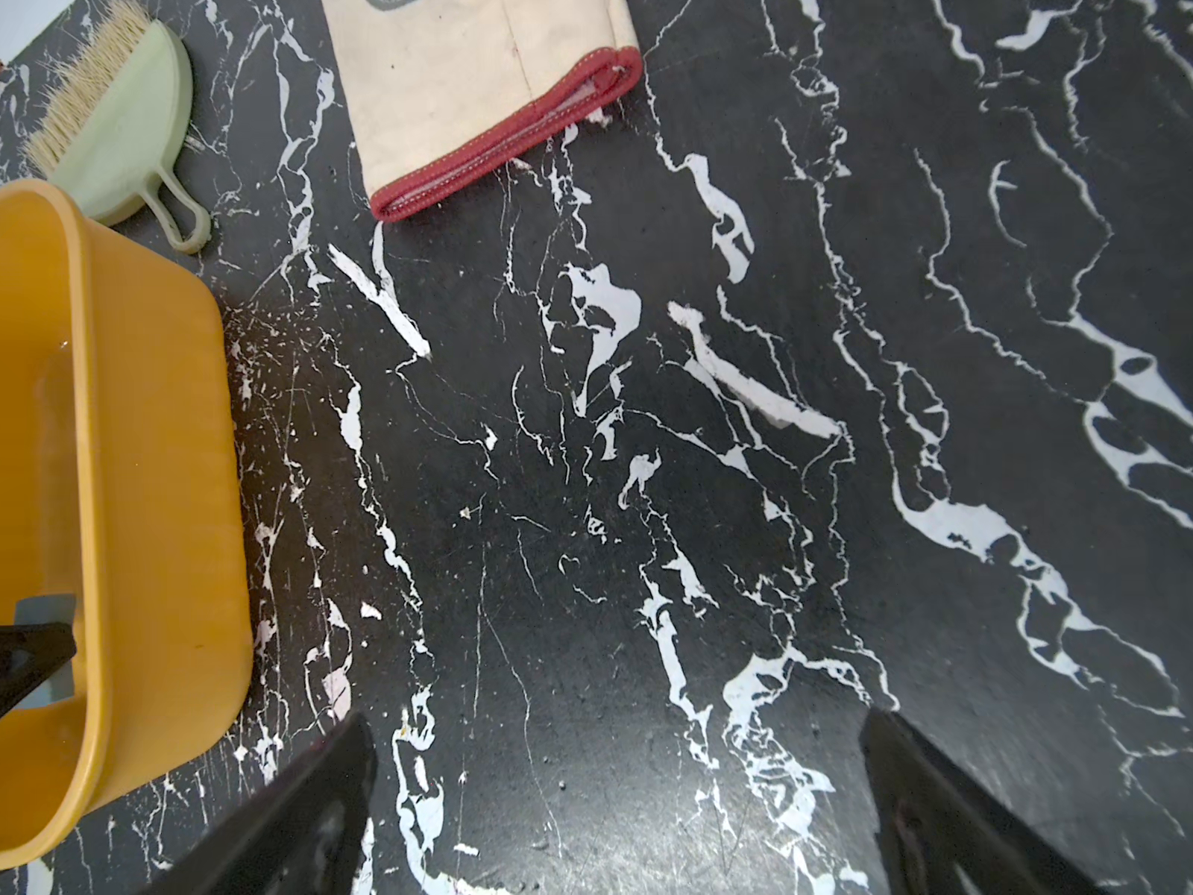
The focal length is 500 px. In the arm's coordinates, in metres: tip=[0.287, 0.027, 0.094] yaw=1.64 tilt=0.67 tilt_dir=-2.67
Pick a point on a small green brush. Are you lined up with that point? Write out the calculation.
Small green brush: pixel (104, 147)
Where the gripper would land if lowered vertically: (697, 643)
Error right in the image ≈ -0.338 m
Error up in the image ≈ 0.239 m
Image right, in the arm's axes = (cos(yaw), sin(yaw)) = (cos(1.64), sin(1.64)) = (-0.069, 0.998)
Image up, in the arm's axes = (-sin(yaw), cos(yaw)) = (-0.998, -0.069)
Move = error right × image right + error up × image up = -0.338 × (-0.069, 0.998) + 0.239 × (-0.998, -0.069) = (-0.215, -0.354) m
Target = tip + move = (0.287, 0.027) + (-0.215, -0.354) = (0.072, -0.327) m
Distance to move = √((-0.215)² + (-0.354)²) = 0.414 m
Lined up (within 0.02 m)? 0.414 ≥ 0.02, so no
